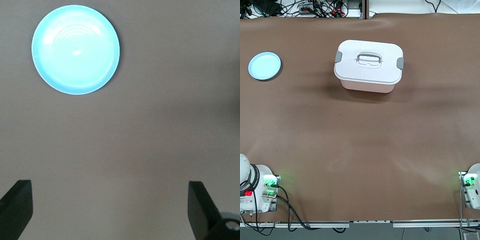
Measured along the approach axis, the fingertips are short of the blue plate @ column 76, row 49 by 0.417 m.
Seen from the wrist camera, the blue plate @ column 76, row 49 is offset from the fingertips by 0.099 m to the left.
